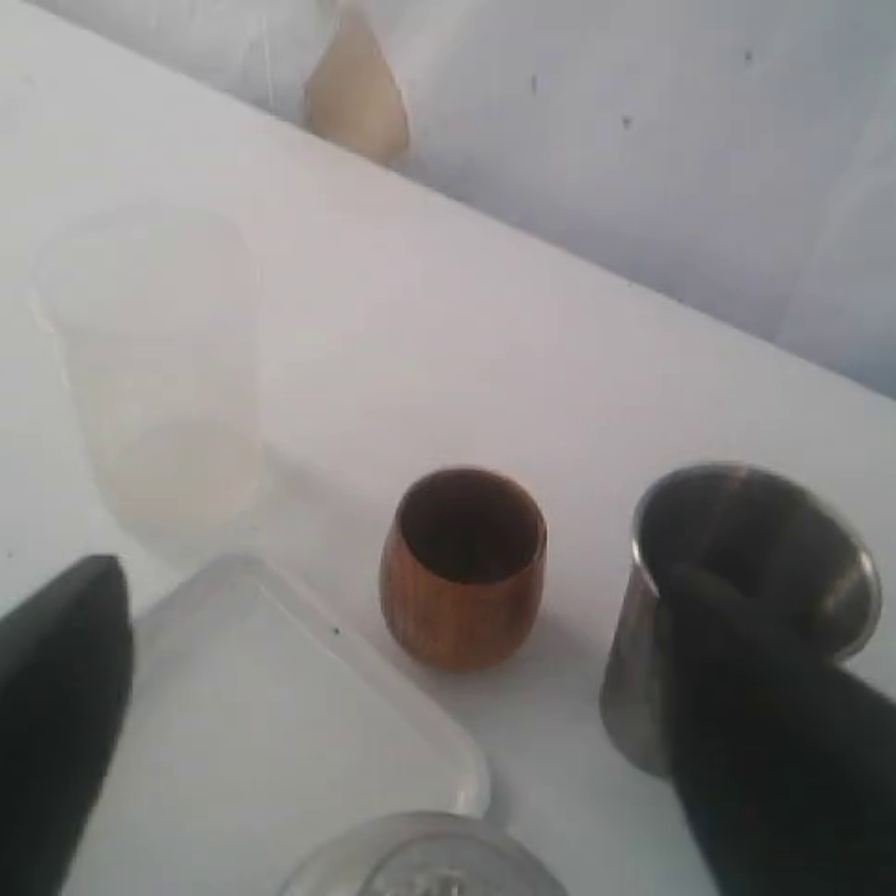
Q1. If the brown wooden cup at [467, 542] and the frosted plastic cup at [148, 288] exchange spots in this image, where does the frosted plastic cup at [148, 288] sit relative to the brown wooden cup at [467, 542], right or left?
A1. right

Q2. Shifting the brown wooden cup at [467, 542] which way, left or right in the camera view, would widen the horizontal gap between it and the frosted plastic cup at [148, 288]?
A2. right

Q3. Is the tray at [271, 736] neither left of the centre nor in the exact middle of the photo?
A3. no

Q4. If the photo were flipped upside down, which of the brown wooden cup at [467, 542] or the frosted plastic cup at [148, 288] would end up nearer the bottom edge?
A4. the frosted plastic cup

